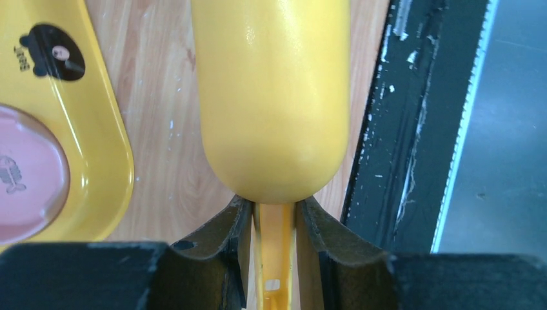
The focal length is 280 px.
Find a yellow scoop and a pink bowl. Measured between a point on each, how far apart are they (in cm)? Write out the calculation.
Yellow scoop: at (272, 43), depth: about 8.3 cm
Pink bowl: at (35, 175), depth: about 27.4 cm
Offset in the image plane: about 24.6 cm
Depth offset = 27.4 - 8.3 = 19.1 cm
Total distance = sqrt(offset in the image plane^2 + depth offset^2) = sqrt(24.6^2 + 19.1^2) = 31.1 cm
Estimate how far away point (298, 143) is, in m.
0.091
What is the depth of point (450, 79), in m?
0.336
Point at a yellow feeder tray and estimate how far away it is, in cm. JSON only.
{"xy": [67, 155], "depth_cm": 25.3}
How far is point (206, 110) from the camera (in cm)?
9.6
